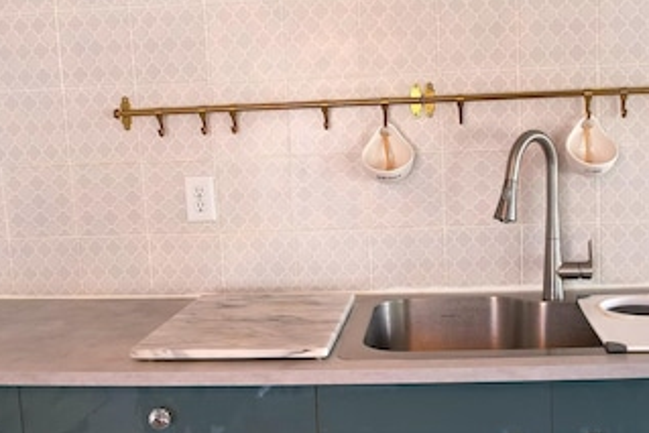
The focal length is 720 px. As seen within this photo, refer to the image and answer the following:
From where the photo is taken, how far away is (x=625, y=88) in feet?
5.54

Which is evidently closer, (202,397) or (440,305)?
(202,397)

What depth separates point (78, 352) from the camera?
1497mm

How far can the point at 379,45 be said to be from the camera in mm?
1785

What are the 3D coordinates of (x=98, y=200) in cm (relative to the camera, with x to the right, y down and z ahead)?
(-58, -4, 194)

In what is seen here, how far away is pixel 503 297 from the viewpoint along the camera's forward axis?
1.75 meters

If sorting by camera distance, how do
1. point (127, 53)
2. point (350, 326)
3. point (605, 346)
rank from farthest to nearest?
point (127, 53) > point (350, 326) > point (605, 346)

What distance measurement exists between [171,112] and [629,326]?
1.19 metres

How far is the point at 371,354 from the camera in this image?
139 centimetres

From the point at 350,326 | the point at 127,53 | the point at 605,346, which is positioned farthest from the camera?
the point at 127,53

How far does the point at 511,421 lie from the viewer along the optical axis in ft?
4.28

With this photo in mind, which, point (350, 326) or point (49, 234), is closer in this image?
point (350, 326)

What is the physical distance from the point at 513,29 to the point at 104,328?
1188 mm

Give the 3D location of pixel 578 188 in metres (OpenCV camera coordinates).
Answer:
(0.63, -0.07, 1.75)

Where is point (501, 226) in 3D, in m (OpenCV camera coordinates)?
(0.45, 0.03, 1.79)

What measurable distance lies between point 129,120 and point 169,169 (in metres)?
0.16

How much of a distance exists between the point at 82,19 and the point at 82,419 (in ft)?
3.35

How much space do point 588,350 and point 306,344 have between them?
542 mm

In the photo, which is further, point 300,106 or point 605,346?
point 300,106

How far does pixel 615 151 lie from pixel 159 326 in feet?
3.75

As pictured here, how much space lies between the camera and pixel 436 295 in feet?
5.91

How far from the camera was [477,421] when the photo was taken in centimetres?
131

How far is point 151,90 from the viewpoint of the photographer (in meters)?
1.89
